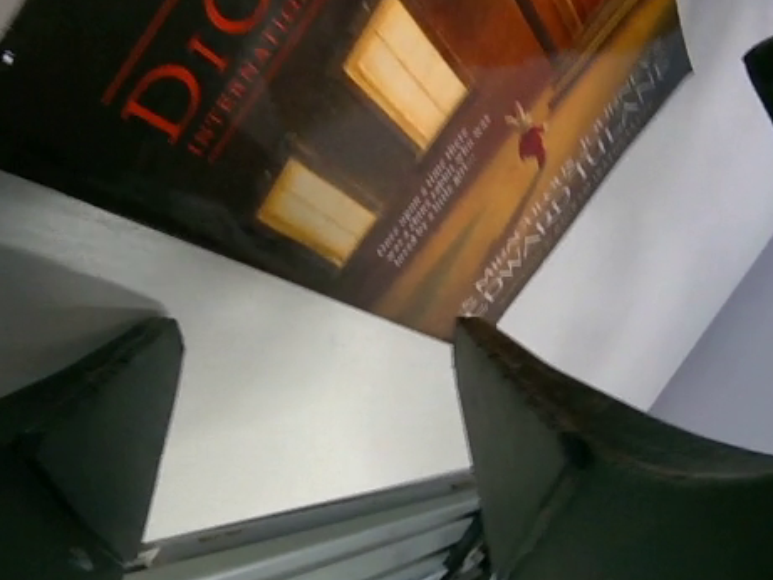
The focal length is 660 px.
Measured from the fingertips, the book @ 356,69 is six centimetres away.
